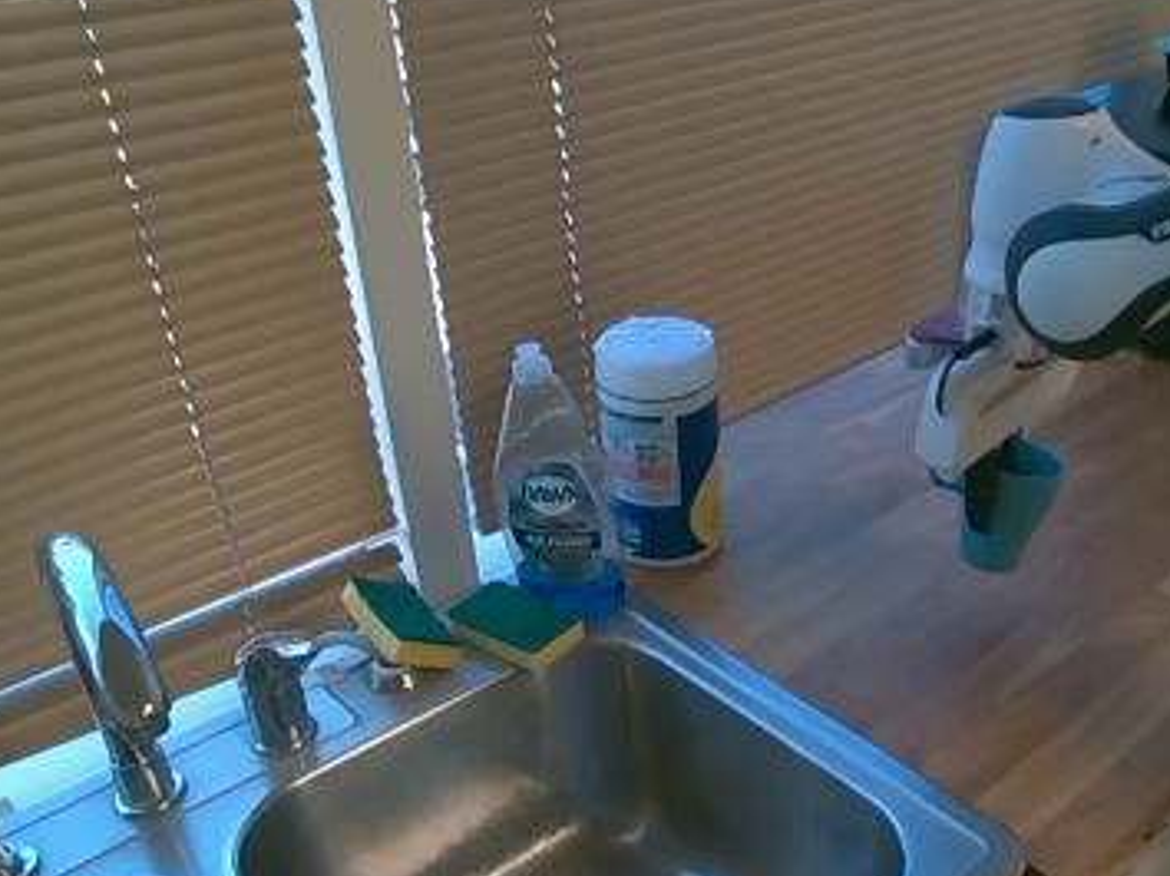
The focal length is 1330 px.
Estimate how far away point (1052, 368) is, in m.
1.045
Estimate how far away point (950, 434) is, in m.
0.952
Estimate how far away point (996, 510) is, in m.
1.081
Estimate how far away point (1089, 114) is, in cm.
88.7
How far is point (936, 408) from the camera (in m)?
0.949
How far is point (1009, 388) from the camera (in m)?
0.998
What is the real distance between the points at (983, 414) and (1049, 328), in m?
0.148
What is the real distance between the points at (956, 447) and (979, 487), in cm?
11.4
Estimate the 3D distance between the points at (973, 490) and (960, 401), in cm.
14.5
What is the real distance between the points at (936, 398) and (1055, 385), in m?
0.166
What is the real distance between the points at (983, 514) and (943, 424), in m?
0.148
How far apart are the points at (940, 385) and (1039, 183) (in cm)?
15.2
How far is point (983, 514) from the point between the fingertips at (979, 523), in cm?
2.1
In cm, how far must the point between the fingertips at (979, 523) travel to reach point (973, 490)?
3.9
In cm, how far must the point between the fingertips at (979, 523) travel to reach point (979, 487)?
4.5
